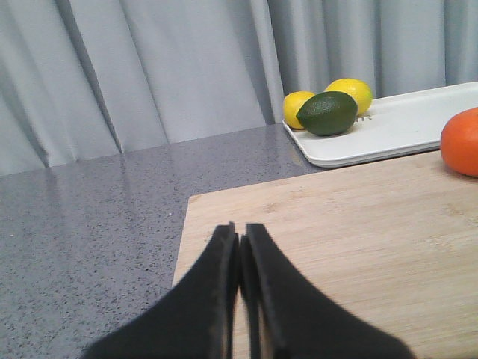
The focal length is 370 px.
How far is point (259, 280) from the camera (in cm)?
7.9
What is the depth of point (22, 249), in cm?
37.9
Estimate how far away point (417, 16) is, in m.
0.653
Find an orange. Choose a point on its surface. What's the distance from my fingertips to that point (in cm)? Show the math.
Where the fingertips would meet: at (238, 269), depth ≈ 11.6 cm
Orange: at (461, 140), depth ≈ 30.9 cm
Ahead = object depth - fingertip depth = 30.9 - 11.6 = 19.3 cm
Right of the fingertips ≈ 18.5 cm
Down from the fingertips ≈ -5.2 cm
Straight-line distance = sqrt(ahead^2 + right^2 + down^2) = sqrt(19.3^2 + 18.5^2 + (-5.2)^2) = 27.2 cm
